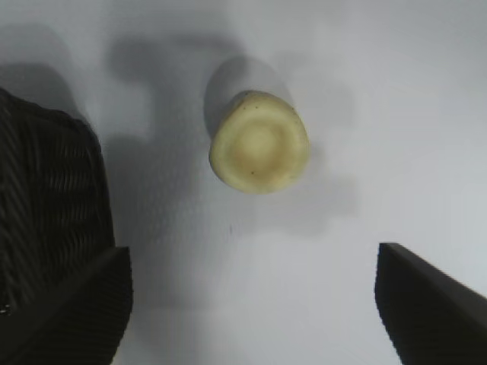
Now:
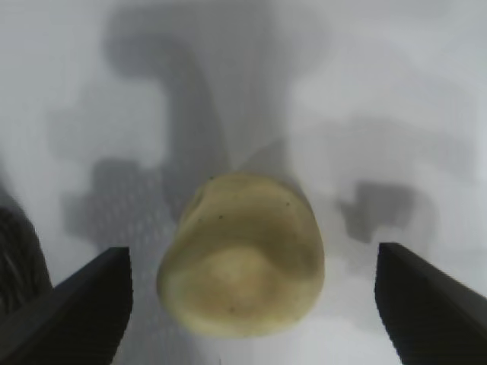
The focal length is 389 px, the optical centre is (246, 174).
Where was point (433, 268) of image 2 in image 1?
on the gripper
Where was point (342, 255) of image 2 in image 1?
[317, 173]
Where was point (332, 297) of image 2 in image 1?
[308, 202]
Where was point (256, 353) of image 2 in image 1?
[252, 244]
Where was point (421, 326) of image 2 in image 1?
on the gripper
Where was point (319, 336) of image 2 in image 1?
[298, 230]
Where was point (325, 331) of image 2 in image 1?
[302, 227]
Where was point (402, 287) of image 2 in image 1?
on the gripper
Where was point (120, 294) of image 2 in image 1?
on the gripper
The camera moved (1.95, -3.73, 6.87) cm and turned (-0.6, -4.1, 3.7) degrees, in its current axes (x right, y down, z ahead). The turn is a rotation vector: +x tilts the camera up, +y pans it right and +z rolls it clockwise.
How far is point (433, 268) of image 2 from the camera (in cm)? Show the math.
Match in image 1: it moves with the camera, so can't triangulate
Depth by eye ≈ 10.1 cm
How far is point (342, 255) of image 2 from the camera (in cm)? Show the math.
Match in image 1: (317, 173)
Lens distortion: small
Corrected for the turn = (317, 173) rotated by (0.6, 4.1, -3.7) degrees = (346, 163)
Shift in y = 163 − 255 = -92 px
Pixels from centre = 163 − 174 = -11 px
Depth = (focal length × move down − pixels from centre × move ahead) / shift = (389 × (-3.73) − (-11) × 6.87) / (-92) = (-1450.97 − (-75.57)) / (-92) = -1375.4 / (-92) = 15.0 cm
